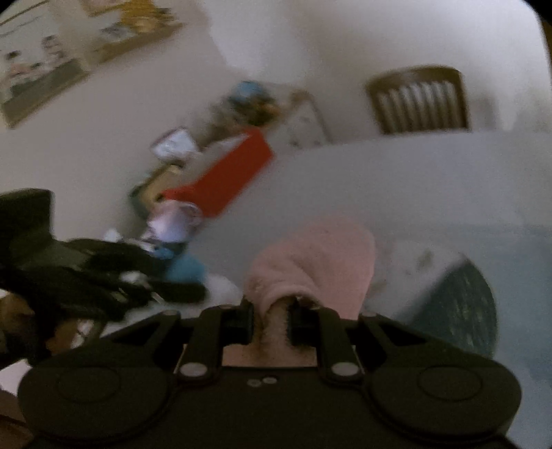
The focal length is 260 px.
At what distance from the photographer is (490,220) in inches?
9.65

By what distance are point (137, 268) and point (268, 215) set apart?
13.08 inches

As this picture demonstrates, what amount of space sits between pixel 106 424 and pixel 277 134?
3.400 feet

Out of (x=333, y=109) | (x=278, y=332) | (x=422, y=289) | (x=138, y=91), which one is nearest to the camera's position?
(x=278, y=332)

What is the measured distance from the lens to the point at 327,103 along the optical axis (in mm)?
1136

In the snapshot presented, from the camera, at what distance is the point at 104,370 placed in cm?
4.7

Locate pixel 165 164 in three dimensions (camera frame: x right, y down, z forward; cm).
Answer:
(-35.7, -23.8, 76.8)

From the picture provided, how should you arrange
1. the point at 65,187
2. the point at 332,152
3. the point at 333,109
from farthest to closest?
the point at 333,109 → the point at 65,187 → the point at 332,152

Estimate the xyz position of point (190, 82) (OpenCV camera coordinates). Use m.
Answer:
(-0.389, -0.716, 0.995)

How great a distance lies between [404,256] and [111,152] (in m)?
0.962

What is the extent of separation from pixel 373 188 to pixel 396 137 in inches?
7.49

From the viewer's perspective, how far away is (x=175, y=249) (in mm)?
586

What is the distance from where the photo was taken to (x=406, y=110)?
3.090ft

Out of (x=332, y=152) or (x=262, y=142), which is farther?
(x=262, y=142)

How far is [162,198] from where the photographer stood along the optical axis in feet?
2.483

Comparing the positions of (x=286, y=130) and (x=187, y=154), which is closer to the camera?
(x=187, y=154)

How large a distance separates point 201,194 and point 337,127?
933 mm

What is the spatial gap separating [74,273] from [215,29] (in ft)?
4.713

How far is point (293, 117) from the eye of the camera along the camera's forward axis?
3.409 feet

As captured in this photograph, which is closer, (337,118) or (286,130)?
(286,130)

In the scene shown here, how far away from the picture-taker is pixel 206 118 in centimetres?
103.7

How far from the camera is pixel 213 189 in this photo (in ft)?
1.961

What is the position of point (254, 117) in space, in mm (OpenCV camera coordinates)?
(-91, -551, 1102)
